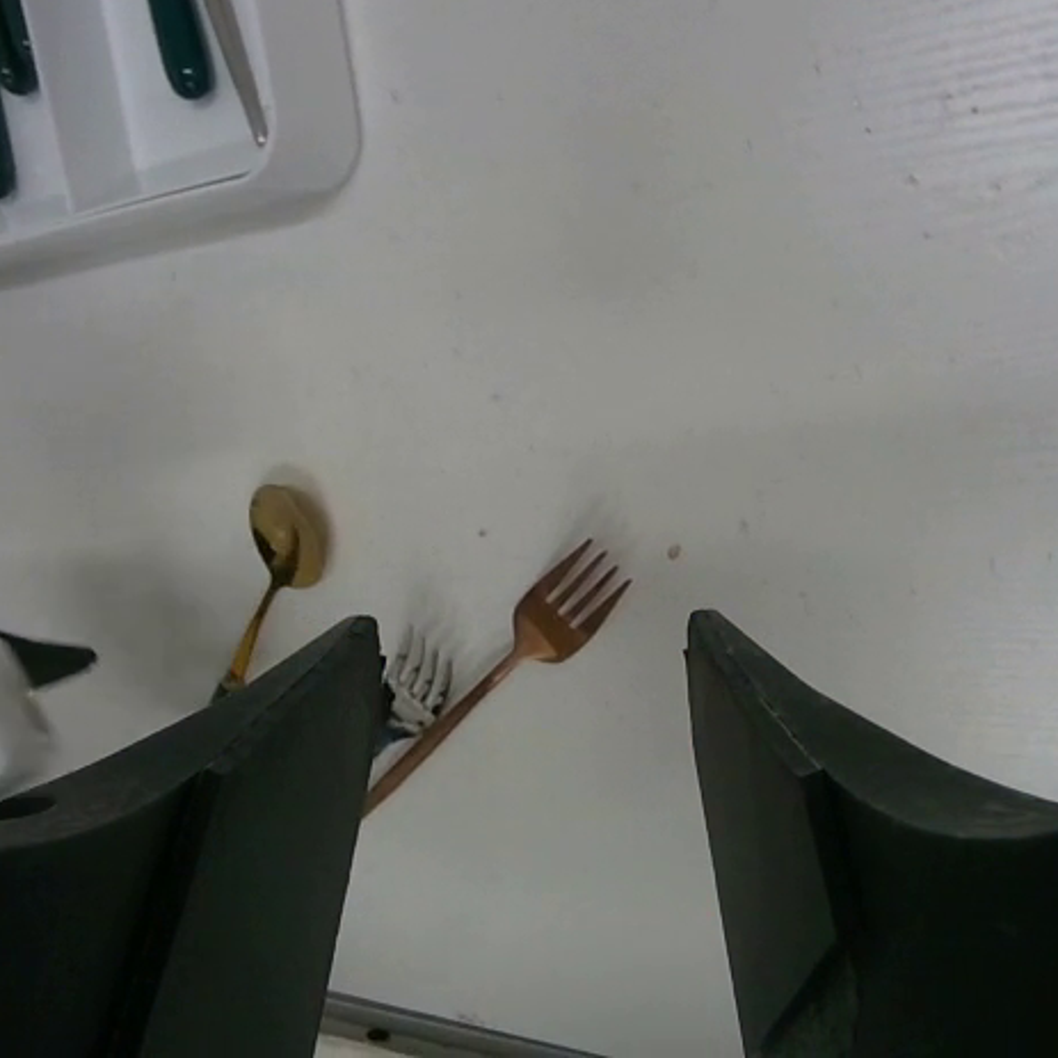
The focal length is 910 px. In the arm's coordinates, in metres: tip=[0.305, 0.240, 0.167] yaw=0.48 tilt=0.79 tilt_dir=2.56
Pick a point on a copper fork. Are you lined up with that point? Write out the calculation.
Copper fork: at (556, 622)
Spot straight below the gripper: (755, 491)
Offset right in the picture ≈ -0.067 m
Offset up in the picture ≈ -0.050 m
Picture right, in the arm's axes = (cos(yaw), sin(yaw)) = (cos(0.48), sin(0.48)) = (0.887, 0.462)
Picture up, in the arm's axes = (-sin(yaw), cos(yaw)) = (-0.462, 0.887)
Move = offset right × picture right + offset up × picture up = -0.067 × (0.887, 0.462) + (-0.050) × (-0.462, 0.887) = (-0.036, -0.075) m
Target = tip + move = (0.305, 0.240) + (-0.036, -0.075) = (0.269, 0.165) m
Distance to move = √((-0.036)² + (-0.075)²) = 0.083 m
Lined up (within 0.02 m)? 0.083 ≥ 0.02, so no
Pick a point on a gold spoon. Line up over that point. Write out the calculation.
Gold spoon: at (289, 526)
Spot straight below the gripper: (755, 491)
Offset right in the picture ≈ -0.173 m
Offset up in the picture ≈ -0.024 m
Picture right, in the arm's axes = (cos(yaw), sin(yaw)) = (cos(0.48), sin(0.48)) = (0.887, 0.462)
Picture up, in the arm's axes = (-sin(yaw), cos(yaw)) = (-0.462, 0.887)
Move = offset right × picture right + offset up × picture up = -0.173 × (0.887, 0.462) + (-0.024) × (-0.462, 0.887) = (-0.142, -0.101) m
Target = tip + move = (0.305, 0.240) + (-0.142, -0.101) = (0.163, 0.139) m
Distance to move = √((-0.142)² + (-0.101)²) = 0.174 m
Already lined up (within 0.02 m)? 0.174 ≥ 0.02, so no
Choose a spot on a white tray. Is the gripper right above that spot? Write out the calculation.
White tray: at (131, 167)
Spot straight below the gripper: (755, 491)
Offset right in the picture ≈ -0.238 m
Offset up in the picture ≈ 0.110 m
Picture right, in the arm's axes = (cos(yaw), sin(yaw)) = (cos(0.48), sin(0.48)) = (0.887, 0.462)
Picture up, in the arm's axes = (-sin(yaw), cos(yaw)) = (-0.462, 0.887)
Move = offset right × picture right + offset up × picture up = -0.238 × (0.887, 0.462) + 0.110 × (-0.462, 0.887) = (-0.262, -0.012) m
Target = tip + move = (0.305, 0.240) + (-0.262, -0.012) = (0.043, 0.228) m
Distance to move = √((-0.262)² + (-0.012)²) = 0.262 m
Lined up (within 0.02 m)? 0.262 ≥ 0.02, so no
